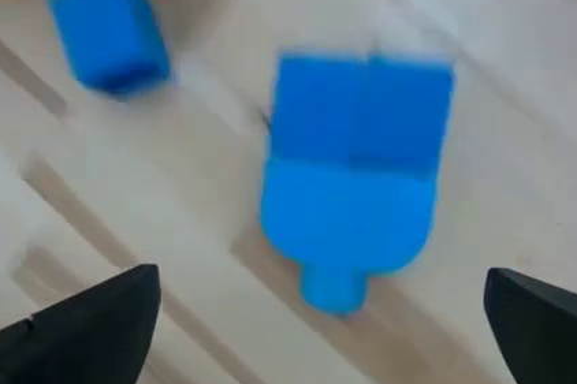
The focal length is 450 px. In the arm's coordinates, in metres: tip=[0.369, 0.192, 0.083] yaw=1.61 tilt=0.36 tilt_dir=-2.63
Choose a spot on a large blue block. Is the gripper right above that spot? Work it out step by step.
Large blue block: at (360, 110)
Where the gripper would land: (337, 253)
Offset right in the picture ≈ 0.007 m
Offset up in the picture ≈ 0.052 m
Picture right, in the arm's axes = (cos(yaw), sin(yaw)) = (cos(1.61), sin(1.61)) = (-0.039, 0.999)
Picture up, in the arm's axes = (-sin(yaw), cos(yaw)) = (-0.999, -0.039)
Move = offset right * picture right + offset up * picture up = 0.007 * (-0.039, 0.999) + 0.052 * (-0.999, -0.039) = (-0.052, 0.005) m
New position = tip + move = (0.369, 0.192) + (-0.052, 0.005) = (0.317, 0.197) m
Length of the move = sqrt((-0.052)^2 + 0.005^2) = 0.052 m
Lined up (within 0.02 m)? 0.052 >= 0.02, so no
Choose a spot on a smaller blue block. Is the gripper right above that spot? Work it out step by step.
Smaller blue block: at (101, 10)
Where the gripper would land: (337, 253)
Offset right in the picture ≈ -0.093 m
Offset up in the picture ≈ 0.094 m
Picture right, in the arm's axes = (cos(yaw), sin(yaw)) = (cos(1.61), sin(1.61)) = (-0.039, 0.999)
Picture up, in the arm's axes = (-sin(yaw), cos(yaw)) = (-0.999, -0.039)
Move = offset right * picture right + offset up * picture up = -0.093 * (-0.039, 0.999) + 0.094 * (-0.999, -0.039) = (-0.090, -0.097) m
New position = tip + move = (0.369, 0.192) + (-0.090, -0.097) = (0.279, 0.095) m
Length of the move = sqrt((-0.090)^2 + (-0.097)^2) = 0.132 m
Lined up (within 0.02 m)? 0.132 >= 0.02, so no
